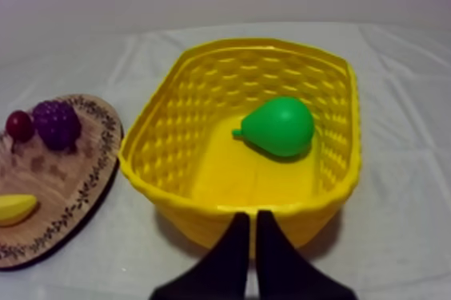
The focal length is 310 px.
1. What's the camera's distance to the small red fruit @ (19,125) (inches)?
Roughly 14.2 in.
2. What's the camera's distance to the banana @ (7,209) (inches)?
Roughly 10.4 in.
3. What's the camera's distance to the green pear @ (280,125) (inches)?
Roughly 12.6 in.
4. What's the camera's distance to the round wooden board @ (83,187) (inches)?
Roughly 12.2 in.
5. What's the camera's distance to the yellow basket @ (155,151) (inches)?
Roughly 10.5 in.
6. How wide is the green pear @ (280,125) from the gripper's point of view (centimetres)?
Roughly 7.1 cm.
